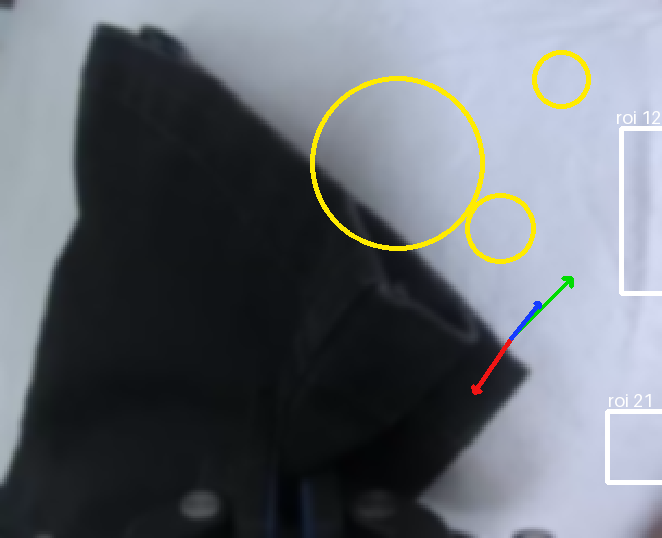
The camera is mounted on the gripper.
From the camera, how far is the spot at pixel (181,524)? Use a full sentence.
As far as I can tell, the spot at pixel (181,524) is 7.0 centimetres from the camera.
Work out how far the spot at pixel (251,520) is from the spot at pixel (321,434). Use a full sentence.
The direct distance between the spot at pixel (251,520) and the spot at pixel (321,434) works out to 2.5 centimetres.
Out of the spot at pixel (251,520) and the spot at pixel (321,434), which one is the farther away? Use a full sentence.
Between the spot at pixel (321,434) and the spot at pixel (251,520), the one that lies farther from the camera is the spot at pixel (321,434).
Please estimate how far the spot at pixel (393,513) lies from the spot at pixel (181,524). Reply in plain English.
Straight-line distance, the spot at pixel (393,513) to the spot at pixel (181,524): 3.4 centimetres.
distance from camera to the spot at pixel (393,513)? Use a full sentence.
Relative to the camera, the spot at pixel (393,513) sits at a depth of 7.7 centimetres.
